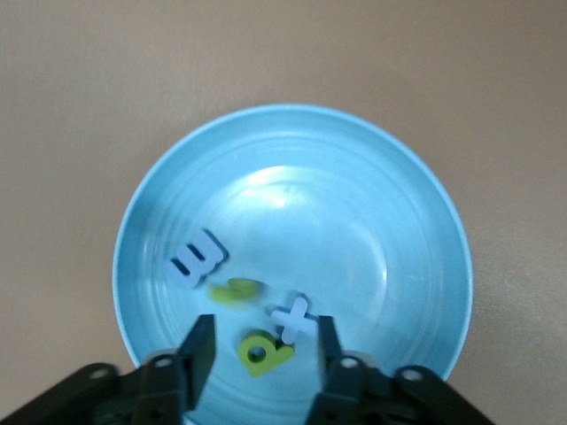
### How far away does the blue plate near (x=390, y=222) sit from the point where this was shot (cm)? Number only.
19.7

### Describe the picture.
A robot gripper is over a round blue plate holding a few small pale blue and green pieces, some shaped like letters, on a plain brownish surface.

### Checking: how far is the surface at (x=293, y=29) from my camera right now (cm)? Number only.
20.4

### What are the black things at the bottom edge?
They are the two fingers of a gripper.

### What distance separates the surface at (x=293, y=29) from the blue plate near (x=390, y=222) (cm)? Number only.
12.8

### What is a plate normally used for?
It is normally used for holding or serving food.

